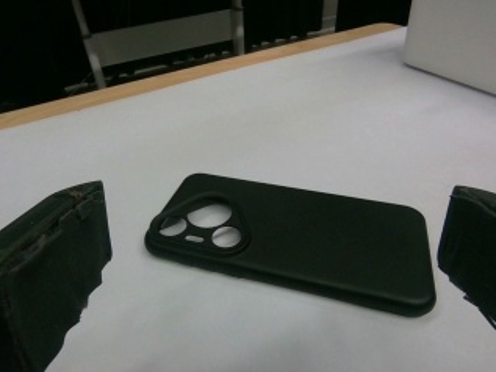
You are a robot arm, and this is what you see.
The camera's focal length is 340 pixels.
(1) How long is the black phone case at column 334, row 246 in reality? No need to be exact. Answer in a sentence.
Solution: In real life, the black phone case at column 334, row 246 is about 163 mm long.
